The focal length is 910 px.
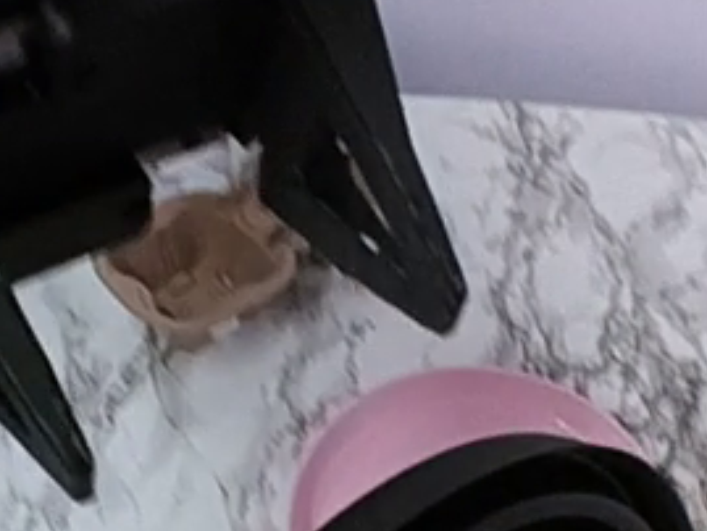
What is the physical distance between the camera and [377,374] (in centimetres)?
51.8

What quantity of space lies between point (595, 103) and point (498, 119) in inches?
5.55

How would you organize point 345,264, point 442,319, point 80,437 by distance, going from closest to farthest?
point 80,437, point 442,319, point 345,264

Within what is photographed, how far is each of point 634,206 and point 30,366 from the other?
0.572m

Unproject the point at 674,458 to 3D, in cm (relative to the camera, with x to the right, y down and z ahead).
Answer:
(18.6, 10.5, 49.1)

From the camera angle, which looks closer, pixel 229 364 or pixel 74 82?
pixel 74 82

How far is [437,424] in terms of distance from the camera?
0.484 m

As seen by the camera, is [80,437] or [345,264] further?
[345,264]

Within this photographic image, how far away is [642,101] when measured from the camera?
79.4 centimetres

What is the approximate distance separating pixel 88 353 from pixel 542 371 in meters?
0.269

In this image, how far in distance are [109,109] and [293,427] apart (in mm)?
316

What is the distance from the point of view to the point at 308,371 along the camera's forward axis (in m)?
0.516

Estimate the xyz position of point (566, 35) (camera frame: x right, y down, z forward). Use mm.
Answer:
(186, -195, 750)

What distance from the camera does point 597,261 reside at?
59.9 centimetres

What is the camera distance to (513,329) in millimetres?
551

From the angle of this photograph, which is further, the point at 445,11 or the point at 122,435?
the point at 445,11

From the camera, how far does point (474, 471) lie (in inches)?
3.42

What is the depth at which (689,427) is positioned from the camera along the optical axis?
1.665 ft

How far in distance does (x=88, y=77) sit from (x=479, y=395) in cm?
34.9

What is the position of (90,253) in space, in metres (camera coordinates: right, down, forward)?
(-0.063, -0.003, 0.212)

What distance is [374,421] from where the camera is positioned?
1.557 ft

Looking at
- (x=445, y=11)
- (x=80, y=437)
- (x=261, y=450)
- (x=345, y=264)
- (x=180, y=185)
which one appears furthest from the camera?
(x=445, y=11)

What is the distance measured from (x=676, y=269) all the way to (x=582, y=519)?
0.539 meters
